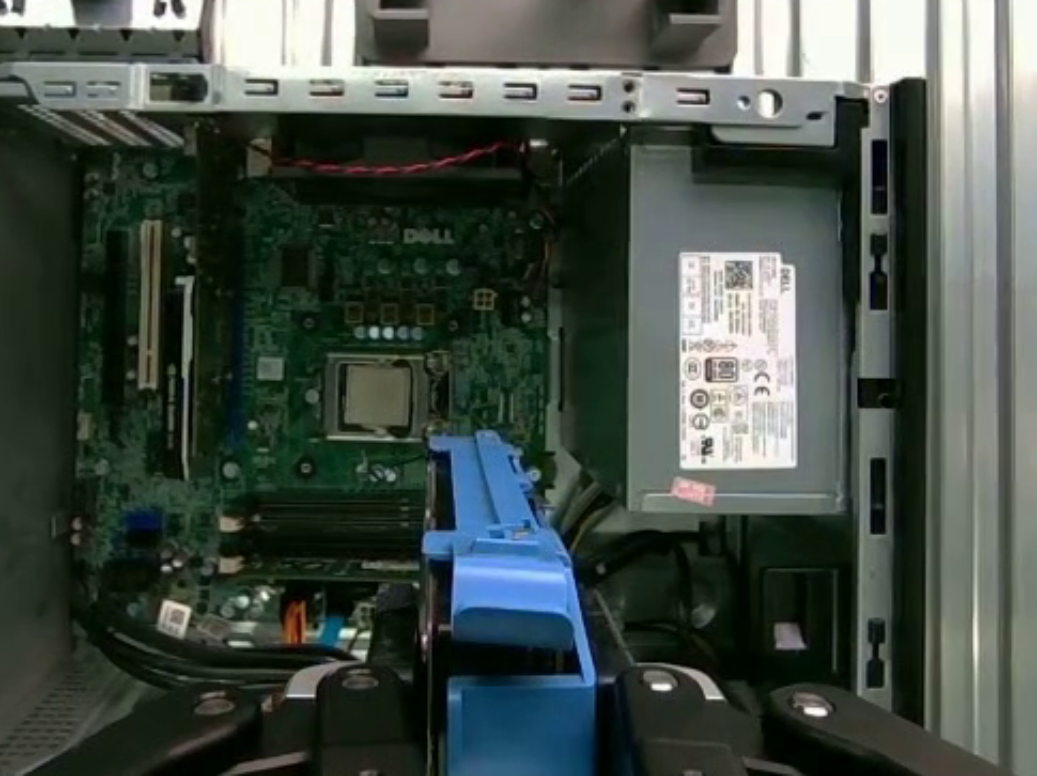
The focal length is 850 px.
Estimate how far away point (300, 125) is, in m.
0.29
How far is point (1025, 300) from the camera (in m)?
0.47
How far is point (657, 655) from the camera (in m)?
0.44
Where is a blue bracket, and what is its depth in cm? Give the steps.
Pixel: (520, 730)
Opposite edges: (452, 619), (578, 605)
Span in pixels = √((578 - 452)² + (619 - 605)²) = 127 px
Real span ≈ 1.9 cm
Depth = focal length × real span / span in pixels = 850 × 1.9 / 127 = 12.7 cm
